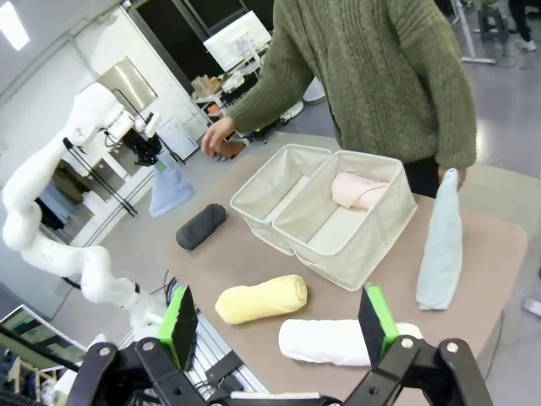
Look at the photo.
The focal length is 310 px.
**Range to the spot at pixel (237, 52)? (in m) Reply in plain English.**
About 3.260 metres from the camera.

**What's nearer the camera in this picture, the spot at pixel (309, 39) or the spot at pixel (336, 344)? Reply in plain English.**
It looks like the spot at pixel (336, 344) is nearer.

**Check the photo: how much farther is the spot at pixel (180, 20) than the spot at pixel (216, 239)? (in m) Reply in plain English.**
That's about 2.860 metres.

**In three-dimensional space, how far apart are the spot at pixel (216, 239) and the spot at pixel (309, 39)? (in m) Reply in plain English.**
Around 0.716 metres.

**Work out how far the spot at pixel (438, 238) is from the camera's viewpoint. (in m) Reply in plain English.**
Roughly 0.502 metres.

**How far do you reckon the spot at pixel (461, 128) is from the spot at pixel (237, 52)? (in m) Reply in plain English.**
Roughly 3.305 metres.

**Let me know the depth of the spot at pixel (461, 128). (in m) Reply in plain English.**
0.517 metres from the camera.

**From the spot at pixel (336, 344), how far is the spot at pixel (438, 238)? (in m) Reply in plain English.**
Close to 0.270 metres.

